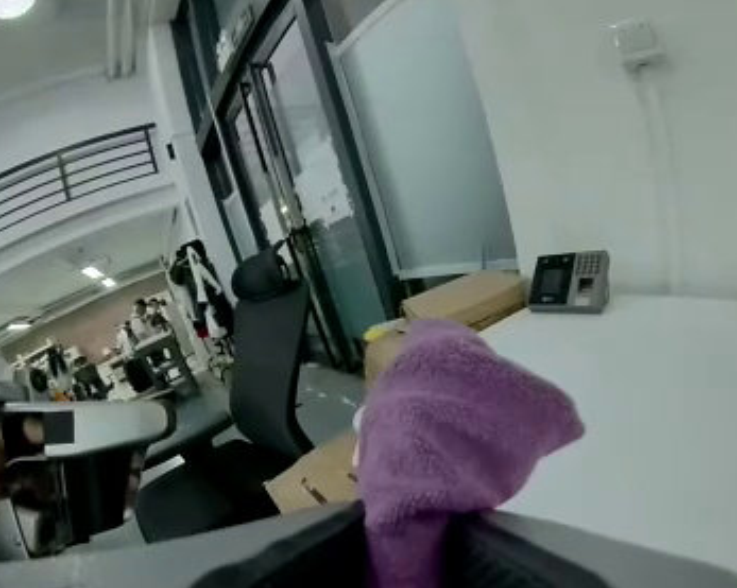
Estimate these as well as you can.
Query: The point at (x=515, y=132) — depth (m)? Answer in a sentence.
Result: Relative to the camera, the point at (x=515, y=132) sits at a depth of 0.69 m.
Query: How far away does the point at (x=349, y=302) sit from the point where this was shot (m)? Answer in a sentence.
Result: The estimated depth of the point at (x=349, y=302) from the camera is 2.18 m.
Query: Where along the depth axis is the point at (x=360, y=512), counting from the camera (m)? Answer in a sentence.
Result: The z-distance from the camera to the point at (x=360, y=512) is 0.08 m.
Query: How far away from the viewer does the point at (x=179, y=300) sit (m)? Answer in a sentence.
Result: From the viewpoint of this photo, the point at (x=179, y=300) is 3.66 m away.
Query: Say how much deeper the point at (x=109, y=298) sits than the point at (x=326, y=94). Answer in m. Answer in a sentence.
Result: Along the optical axis, the point at (x=109, y=298) is offset behind the point at (x=326, y=94) by 2.81 m.
Query: the depth at the point at (x=487, y=181) (m)? Answer in a sentence.
Result: The photo places the point at (x=487, y=181) at a depth of 1.16 m.
Query: Roughly how far is the point at (x=360, y=512) from the point at (x=515, y=132) in the actual scene (m)? Answer in a sentence.
Result: As the crow flies, the point at (x=360, y=512) to the point at (x=515, y=132) is 0.83 m.
